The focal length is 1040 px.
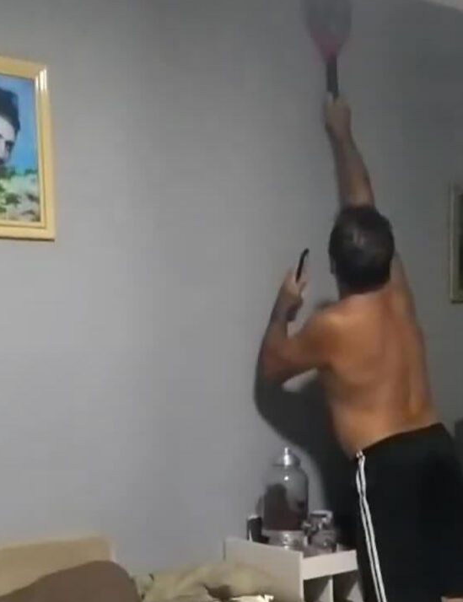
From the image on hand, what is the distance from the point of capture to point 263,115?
3.11 metres

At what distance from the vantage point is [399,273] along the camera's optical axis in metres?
3.24

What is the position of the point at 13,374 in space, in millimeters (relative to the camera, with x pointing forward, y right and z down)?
(2550, -535, 181)

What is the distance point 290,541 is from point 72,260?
3.21ft

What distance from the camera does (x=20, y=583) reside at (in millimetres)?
2415

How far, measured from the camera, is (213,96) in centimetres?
298

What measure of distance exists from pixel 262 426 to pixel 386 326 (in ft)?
1.60

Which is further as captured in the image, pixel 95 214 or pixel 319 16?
pixel 319 16

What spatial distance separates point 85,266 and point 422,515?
112cm

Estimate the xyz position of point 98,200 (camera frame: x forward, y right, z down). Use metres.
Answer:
(2.72, -0.35, -0.26)

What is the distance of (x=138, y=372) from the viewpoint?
2.79 metres

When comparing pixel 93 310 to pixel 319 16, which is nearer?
pixel 93 310

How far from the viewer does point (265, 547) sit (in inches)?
111

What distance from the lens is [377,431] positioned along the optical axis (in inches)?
112

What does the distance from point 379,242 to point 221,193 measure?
479mm

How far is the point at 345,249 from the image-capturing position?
9.41 ft

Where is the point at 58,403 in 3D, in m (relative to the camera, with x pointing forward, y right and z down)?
(2.63, -0.44, 0.26)

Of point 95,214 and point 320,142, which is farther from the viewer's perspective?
point 320,142

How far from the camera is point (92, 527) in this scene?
2678 mm

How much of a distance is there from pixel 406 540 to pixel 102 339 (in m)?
0.97

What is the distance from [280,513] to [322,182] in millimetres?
1031
